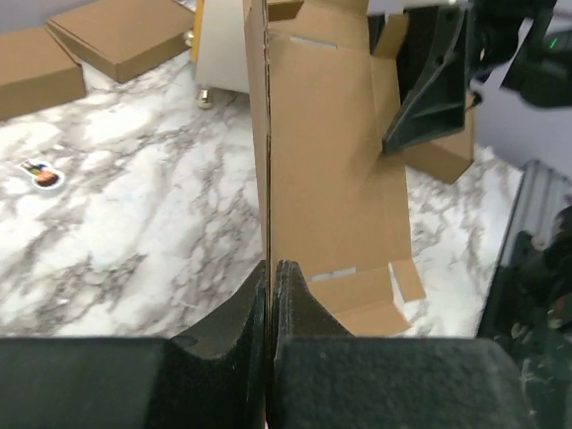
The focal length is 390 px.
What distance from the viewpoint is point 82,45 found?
558mm

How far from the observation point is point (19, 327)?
1.183 ft

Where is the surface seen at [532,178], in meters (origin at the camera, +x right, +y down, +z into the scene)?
(0.458, -0.067, 0.701)

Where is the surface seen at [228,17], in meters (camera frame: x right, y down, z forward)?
(-0.065, -0.224, 0.444)

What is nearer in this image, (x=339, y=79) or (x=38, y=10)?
(x=339, y=79)

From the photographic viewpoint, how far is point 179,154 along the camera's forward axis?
0.53m

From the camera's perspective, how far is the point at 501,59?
1.220 ft

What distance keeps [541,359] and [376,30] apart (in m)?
0.45

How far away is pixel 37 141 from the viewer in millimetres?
479

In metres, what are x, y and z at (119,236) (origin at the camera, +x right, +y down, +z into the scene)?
(-0.187, 0.025, 0.436)

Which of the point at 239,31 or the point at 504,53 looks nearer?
the point at 504,53

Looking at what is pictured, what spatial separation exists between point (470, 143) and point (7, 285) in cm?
63.6

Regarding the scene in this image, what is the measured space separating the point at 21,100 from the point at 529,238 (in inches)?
29.29

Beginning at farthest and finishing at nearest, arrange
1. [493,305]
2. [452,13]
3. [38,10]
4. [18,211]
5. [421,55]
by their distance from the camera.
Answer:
[38,10] > [493,305] > [18,211] > [421,55] > [452,13]

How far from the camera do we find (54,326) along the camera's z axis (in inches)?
14.50

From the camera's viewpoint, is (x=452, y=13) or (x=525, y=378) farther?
(x=525, y=378)

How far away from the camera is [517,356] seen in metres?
0.47

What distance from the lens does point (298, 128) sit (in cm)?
32.0

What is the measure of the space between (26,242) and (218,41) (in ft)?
1.01

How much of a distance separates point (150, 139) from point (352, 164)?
30.8 centimetres

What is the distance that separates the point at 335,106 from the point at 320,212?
97 mm

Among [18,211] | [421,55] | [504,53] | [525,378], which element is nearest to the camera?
[421,55]

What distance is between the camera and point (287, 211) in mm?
302
